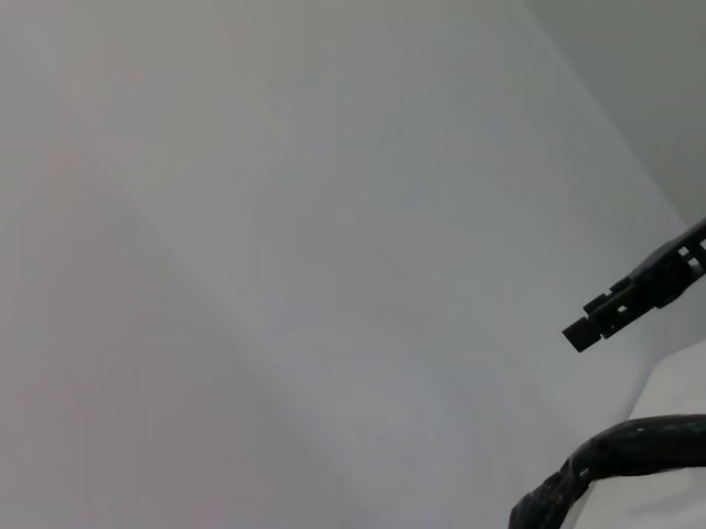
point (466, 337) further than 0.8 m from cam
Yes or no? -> no
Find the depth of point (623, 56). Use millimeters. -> I'd say 735 mm.
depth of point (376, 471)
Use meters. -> 0.431 m or so.
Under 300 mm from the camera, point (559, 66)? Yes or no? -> no
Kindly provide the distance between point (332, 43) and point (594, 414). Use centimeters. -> Roughly 37.7 cm.
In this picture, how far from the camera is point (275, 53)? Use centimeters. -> About 48.5 cm from the camera.
